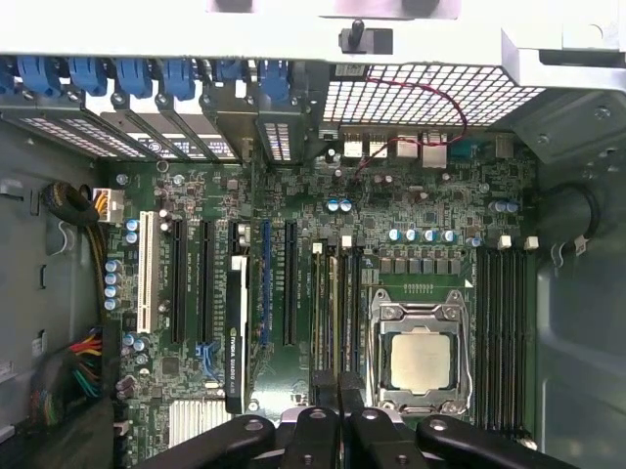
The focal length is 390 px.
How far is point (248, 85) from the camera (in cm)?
17.8
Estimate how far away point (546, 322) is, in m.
0.29
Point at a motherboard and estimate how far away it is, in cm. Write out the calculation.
Pixel: (320, 251)
Edges: (109, 315), (515, 287)
Size in pixels = √((515 - 109)² + (315 - 287)²) = 407 px
Actual size ≈ 30.0 cm
Depth = focal length · actual size / size in pixels = 390 · 30.0 / 407 = 28.7 cm
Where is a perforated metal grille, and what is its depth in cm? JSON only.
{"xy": [485, 93], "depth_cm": 20.3}
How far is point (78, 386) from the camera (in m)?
0.25
